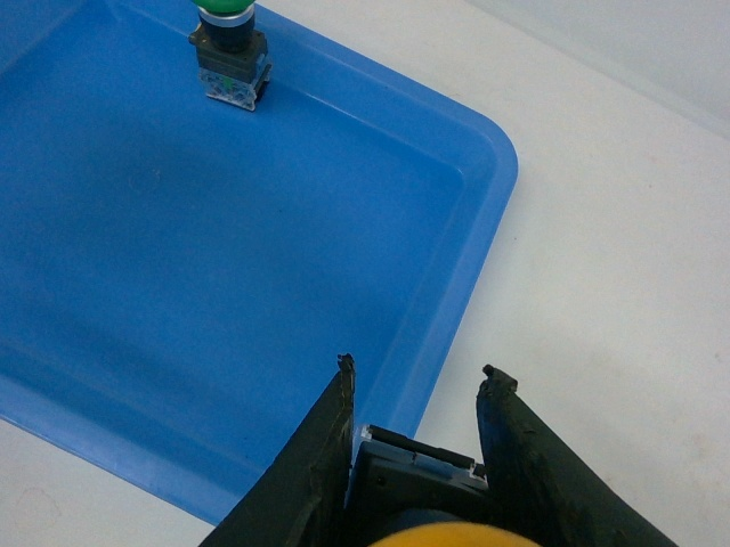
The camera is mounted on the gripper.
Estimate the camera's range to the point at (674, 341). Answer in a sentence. The camera sees the point at (674, 341) at a depth of 0.283 m.
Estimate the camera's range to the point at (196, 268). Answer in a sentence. The camera sees the point at (196, 268) at a depth of 0.246 m.
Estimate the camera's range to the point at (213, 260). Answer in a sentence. The camera sees the point at (213, 260) at a depth of 0.249 m.
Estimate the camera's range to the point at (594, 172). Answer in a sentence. The camera sees the point at (594, 172) at a depth of 0.321 m.
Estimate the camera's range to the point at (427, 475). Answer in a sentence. The camera sees the point at (427, 475) at a depth of 0.085 m.
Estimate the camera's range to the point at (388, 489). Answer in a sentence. The camera sees the point at (388, 489) at a depth of 0.085 m.
